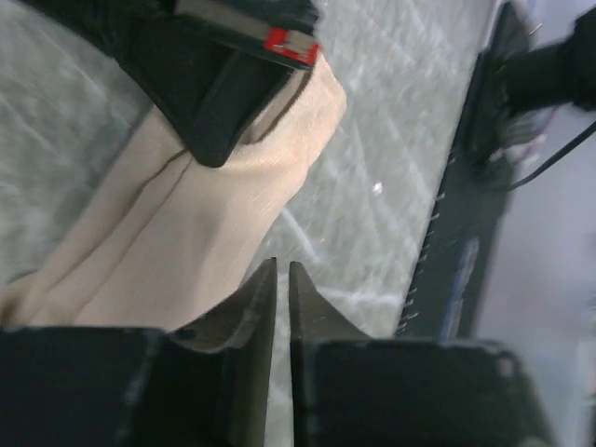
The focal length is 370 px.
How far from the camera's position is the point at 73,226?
168mm

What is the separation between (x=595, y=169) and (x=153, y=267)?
0.710m

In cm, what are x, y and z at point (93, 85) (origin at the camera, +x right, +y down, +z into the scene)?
(-9.6, -6.7, 17.1)

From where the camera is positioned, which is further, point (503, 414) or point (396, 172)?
point (396, 172)

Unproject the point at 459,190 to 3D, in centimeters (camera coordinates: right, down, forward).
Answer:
(15.9, -3.5, 35.4)

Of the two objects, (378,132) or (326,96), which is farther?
(378,132)

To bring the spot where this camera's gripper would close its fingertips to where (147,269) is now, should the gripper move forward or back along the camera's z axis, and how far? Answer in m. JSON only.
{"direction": "forward", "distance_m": 0.036}

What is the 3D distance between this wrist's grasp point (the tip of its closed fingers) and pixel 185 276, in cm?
7.3

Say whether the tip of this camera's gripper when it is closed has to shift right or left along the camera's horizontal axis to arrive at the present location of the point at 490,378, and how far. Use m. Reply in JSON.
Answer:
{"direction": "right", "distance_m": 0.023}

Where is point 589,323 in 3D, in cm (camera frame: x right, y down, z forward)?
(48.6, 16.2, 59.7)

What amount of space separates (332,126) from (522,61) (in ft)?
0.830

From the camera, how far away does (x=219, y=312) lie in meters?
0.090

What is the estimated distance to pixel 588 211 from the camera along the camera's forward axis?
1.906 feet

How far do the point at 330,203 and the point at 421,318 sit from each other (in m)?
0.148

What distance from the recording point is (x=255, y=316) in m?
0.101

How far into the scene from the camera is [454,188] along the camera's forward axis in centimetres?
34.9

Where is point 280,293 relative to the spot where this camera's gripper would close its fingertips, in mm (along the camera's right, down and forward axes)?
(-4, 27, 89)

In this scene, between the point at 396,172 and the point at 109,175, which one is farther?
the point at 396,172

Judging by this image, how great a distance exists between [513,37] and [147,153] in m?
0.414

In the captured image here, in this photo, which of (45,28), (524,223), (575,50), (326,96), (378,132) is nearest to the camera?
(45,28)

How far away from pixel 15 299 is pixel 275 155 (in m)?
0.141

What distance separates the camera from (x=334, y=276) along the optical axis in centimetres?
26.5

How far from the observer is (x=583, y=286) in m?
0.577

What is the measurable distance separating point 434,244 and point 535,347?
10.68 inches

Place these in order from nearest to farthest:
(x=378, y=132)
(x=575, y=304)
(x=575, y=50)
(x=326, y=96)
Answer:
(x=326, y=96) → (x=378, y=132) → (x=575, y=50) → (x=575, y=304)

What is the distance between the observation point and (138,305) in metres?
0.184

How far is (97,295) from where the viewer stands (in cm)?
17.4
